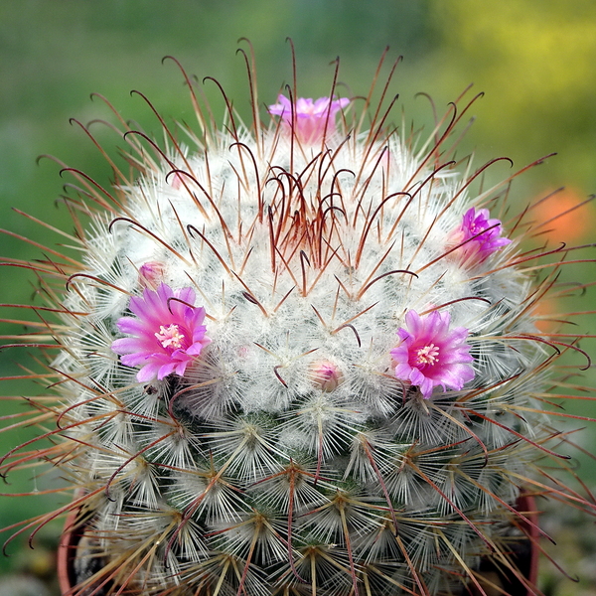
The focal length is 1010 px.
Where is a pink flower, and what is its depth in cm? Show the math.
Location: (162, 333)
Edge pixels: (137, 379), (192, 288)
Size in the image = sqrt((192 - 137)**2 + (379 - 288)**2) = 106 px
Actual size ~ 1.6 cm
Depth = focal length * actual size / size in the image = 1010 * 1.6 / 106 = 15.2 cm
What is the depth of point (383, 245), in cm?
16.3
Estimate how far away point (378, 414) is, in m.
0.154
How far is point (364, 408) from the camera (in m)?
0.153
